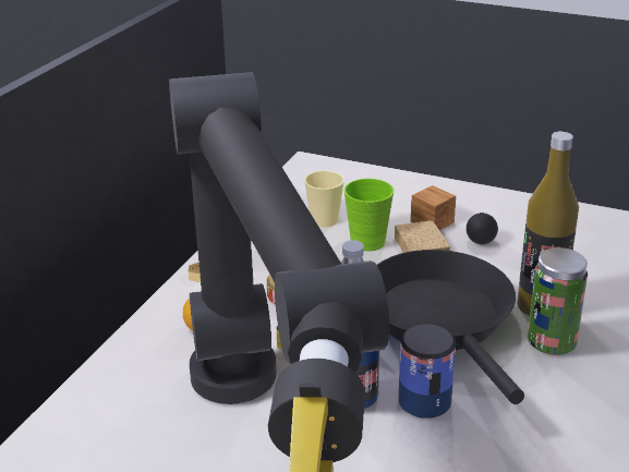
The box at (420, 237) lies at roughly 5.4 ft from the camera.
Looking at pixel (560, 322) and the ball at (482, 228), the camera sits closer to pixel (560, 322).
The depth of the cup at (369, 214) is 5.3 ft.
